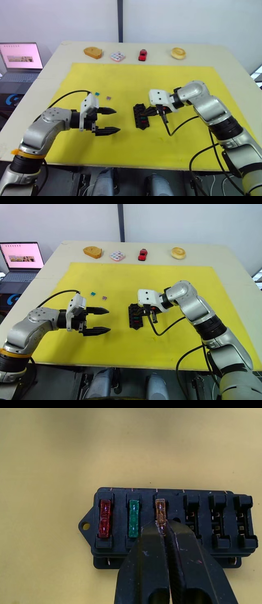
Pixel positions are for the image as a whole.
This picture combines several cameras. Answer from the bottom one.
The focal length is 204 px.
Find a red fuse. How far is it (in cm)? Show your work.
Location: (104, 518)
Opposite edges: (103, 537), (106, 499)
Size in the image = √((106 − 103)² + (537 − 499)²) = 38 px
Real size ≈ 2.1 cm
Depth = focal length × real size / size in the image = 204 × 2.1 / 38 = 11.3 cm
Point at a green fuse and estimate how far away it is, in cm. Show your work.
Location: (134, 518)
Opposite edges: (133, 537), (134, 500)
Size in the image = √((134 − 133)² + (537 − 500)²) = 37 px
Real size ≈ 2.1 cm
Depth = focal length × real size / size in the image = 204 × 2.1 / 37 = 11.6 cm
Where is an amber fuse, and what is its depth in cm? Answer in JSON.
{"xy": [160, 510], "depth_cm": 11.3}
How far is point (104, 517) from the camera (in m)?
0.109
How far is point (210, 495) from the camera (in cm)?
12.1
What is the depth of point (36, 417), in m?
0.148
